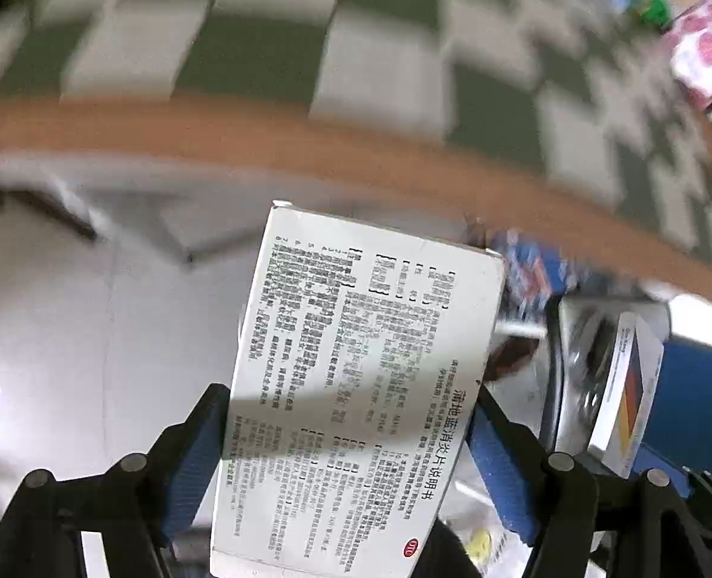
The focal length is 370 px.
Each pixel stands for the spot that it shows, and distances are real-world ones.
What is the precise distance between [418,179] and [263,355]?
125 millimetres

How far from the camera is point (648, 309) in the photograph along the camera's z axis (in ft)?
2.09

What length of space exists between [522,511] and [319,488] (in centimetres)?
5.9

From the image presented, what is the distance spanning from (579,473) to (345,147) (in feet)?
0.55

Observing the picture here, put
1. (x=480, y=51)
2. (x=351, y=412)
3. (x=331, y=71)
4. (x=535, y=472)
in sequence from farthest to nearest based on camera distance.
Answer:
1. (x=480, y=51)
2. (x=331, y=71)
3. (x=351, y=412)
4. (x=535, y=472)

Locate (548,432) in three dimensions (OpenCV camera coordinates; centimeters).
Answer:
(33.9, 25.0, 54.6)

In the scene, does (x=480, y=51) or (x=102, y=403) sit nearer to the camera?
(x=480, y=51)

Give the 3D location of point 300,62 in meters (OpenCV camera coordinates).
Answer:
(-0.030, -0.126, 0.174)

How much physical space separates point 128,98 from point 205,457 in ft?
0.59

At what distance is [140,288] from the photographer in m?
0.78

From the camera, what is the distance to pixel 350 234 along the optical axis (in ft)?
0.34

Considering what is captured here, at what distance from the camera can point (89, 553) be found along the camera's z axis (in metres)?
0.63

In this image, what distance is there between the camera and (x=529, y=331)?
67.4cm

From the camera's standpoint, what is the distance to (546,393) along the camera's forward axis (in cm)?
56.4

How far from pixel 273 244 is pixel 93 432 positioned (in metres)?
0.95

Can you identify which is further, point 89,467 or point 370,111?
point 89,467

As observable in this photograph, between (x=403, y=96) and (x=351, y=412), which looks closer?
(x=351, y=412)

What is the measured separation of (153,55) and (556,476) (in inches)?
9.92

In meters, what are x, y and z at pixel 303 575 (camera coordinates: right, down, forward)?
(-0.017, 0.096, 0.095)

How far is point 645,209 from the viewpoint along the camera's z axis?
0.24 meters

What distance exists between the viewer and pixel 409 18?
20.0 centimetres

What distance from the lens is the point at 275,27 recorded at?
17.4 cm

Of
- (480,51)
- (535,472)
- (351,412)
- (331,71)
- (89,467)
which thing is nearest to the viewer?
(535,472)
